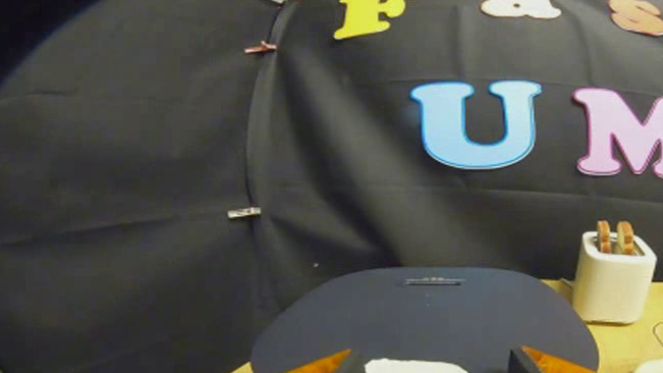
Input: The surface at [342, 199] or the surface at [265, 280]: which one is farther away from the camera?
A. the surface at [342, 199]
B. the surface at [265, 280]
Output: B. the surface at [265, 280]
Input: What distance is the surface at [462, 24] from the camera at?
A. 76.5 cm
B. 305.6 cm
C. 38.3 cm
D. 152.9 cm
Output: A. 76.5 cm
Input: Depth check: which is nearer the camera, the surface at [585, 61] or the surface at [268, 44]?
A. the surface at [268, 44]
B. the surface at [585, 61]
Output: B. the surface at [585, 61]
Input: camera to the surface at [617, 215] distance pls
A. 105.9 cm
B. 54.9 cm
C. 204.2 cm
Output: B. 54.9 cm
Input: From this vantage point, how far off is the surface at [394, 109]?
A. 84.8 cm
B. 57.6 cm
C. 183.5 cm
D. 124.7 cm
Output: A. 84.8 cm
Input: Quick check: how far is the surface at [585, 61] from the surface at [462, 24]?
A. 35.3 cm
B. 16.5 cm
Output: A. 35.3 cm
